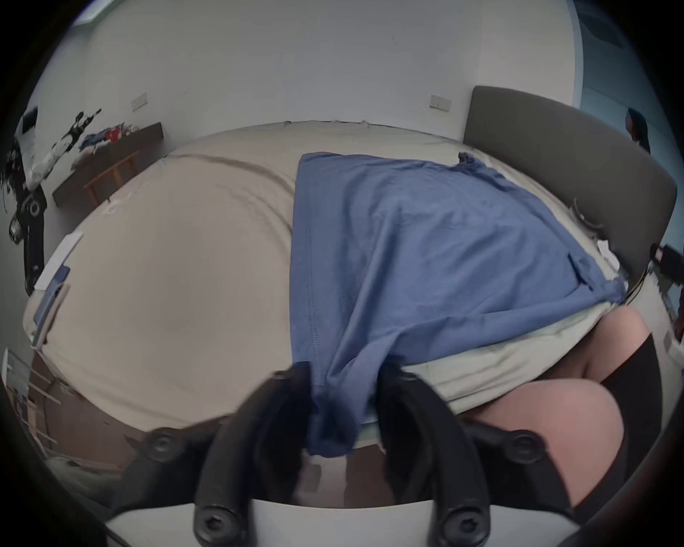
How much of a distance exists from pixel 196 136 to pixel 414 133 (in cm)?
143.4

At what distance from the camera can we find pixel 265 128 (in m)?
0.894

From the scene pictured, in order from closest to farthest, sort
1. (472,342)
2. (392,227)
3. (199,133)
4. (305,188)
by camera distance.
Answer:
1. (472,342)
2. (392,227)
3. (305,188)
4. (199,133)

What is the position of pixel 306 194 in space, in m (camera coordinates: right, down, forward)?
(-0.051, -0.114, 0.283)

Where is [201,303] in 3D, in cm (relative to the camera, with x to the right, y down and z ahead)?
(-12.6, 2.7, 15.8)

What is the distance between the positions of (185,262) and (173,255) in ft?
0.095

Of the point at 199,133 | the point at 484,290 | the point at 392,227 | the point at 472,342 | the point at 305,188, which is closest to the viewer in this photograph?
the point at 472,342

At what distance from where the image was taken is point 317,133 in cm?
72.8

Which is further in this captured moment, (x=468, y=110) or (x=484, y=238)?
(x=468, y=110)

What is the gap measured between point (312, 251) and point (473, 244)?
7.88 inches

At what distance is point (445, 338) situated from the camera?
0.505 feet

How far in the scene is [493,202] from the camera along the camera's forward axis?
332 millimetres

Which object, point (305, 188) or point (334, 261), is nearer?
point (334, 261)

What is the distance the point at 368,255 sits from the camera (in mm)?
203

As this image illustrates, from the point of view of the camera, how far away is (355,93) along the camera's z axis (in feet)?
3.234

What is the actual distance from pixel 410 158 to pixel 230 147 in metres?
0.626

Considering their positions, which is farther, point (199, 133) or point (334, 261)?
point (199, 133)

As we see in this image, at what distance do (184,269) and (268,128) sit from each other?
1.063 metres

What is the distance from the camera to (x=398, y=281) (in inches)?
7.51

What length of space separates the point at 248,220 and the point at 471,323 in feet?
0.898

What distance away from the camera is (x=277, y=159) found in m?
0.432

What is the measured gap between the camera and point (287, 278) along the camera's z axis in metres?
0.184

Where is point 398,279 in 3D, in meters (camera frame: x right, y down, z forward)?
(0.054, 0.005, 0.193)
